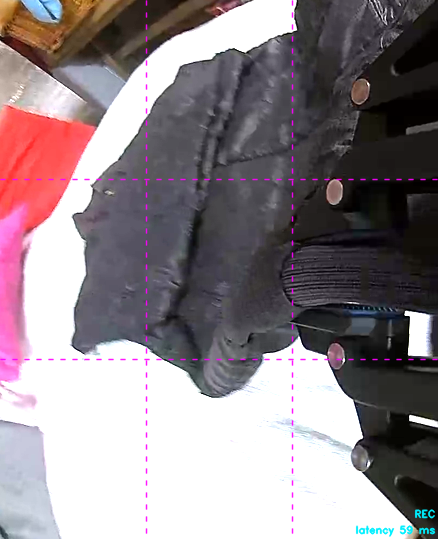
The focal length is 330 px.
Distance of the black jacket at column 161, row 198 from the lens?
40.2 centimeters
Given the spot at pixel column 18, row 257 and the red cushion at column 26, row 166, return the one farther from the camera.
the red cushion at column 26, row 166
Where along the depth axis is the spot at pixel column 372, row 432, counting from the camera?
7.2 centimeters
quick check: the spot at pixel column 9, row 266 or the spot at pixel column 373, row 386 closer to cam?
the spot at pixel column 373, row 386
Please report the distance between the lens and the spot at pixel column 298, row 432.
24.6 centimeters
